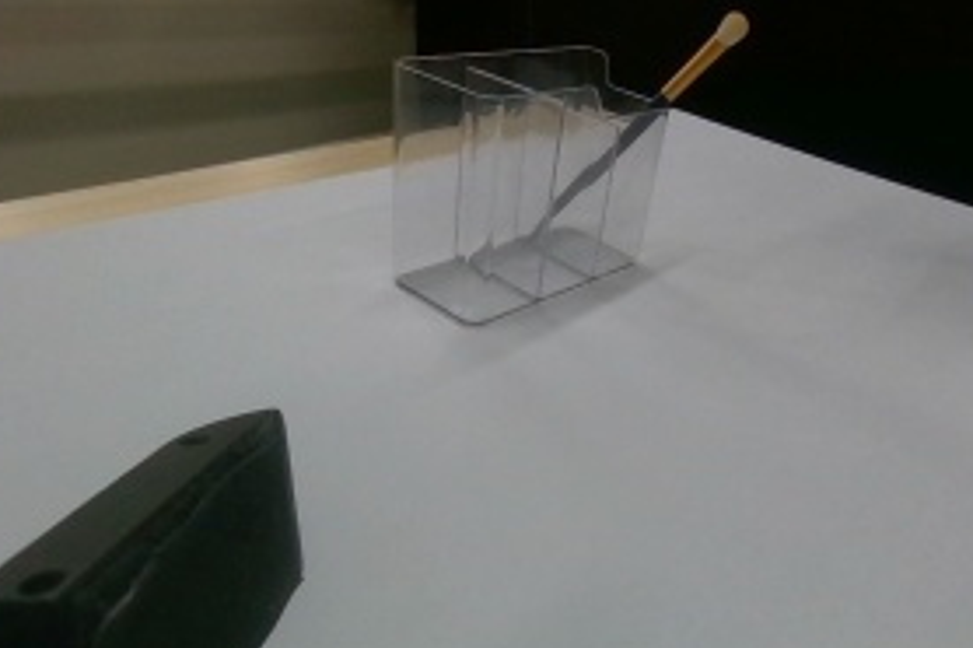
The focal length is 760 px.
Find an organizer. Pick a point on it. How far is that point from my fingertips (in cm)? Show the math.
Where the fingertips would meet: pixel (642, 439), depth ~ 11.4 cm
Organizer: pixel (530, 141), depth ~ 31.0 cm
Forward = object depth - fingertip depth = 31.0 - 11.4 = 19.6 cm
Right of the fingertips ~ -2.9 cm
Down from the fingertips ~ -10.8 cm
Total distance = sqrt(forward**2 + right**2 + down**2) = sqrt(19.6**2 + (-2.9)**2 + (-10.8)**2) = 22.6 cm
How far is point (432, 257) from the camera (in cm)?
33.9
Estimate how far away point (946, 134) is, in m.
0.817
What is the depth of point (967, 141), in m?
0.805
